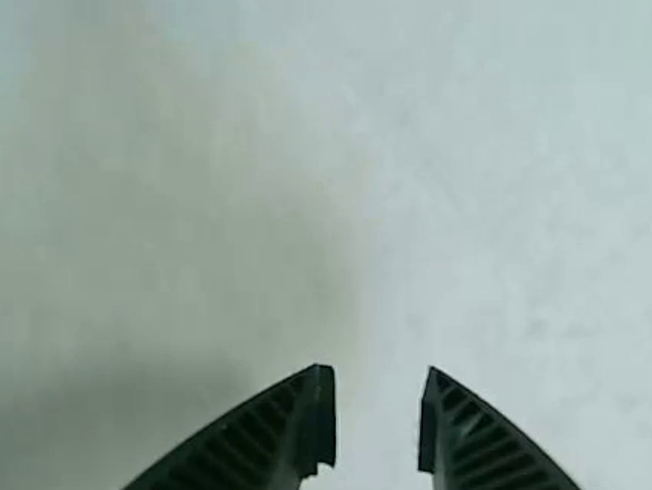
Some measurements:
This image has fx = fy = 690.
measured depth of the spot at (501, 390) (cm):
16.7
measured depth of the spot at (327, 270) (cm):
16.7
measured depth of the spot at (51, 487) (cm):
14.6
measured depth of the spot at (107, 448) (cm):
15.0
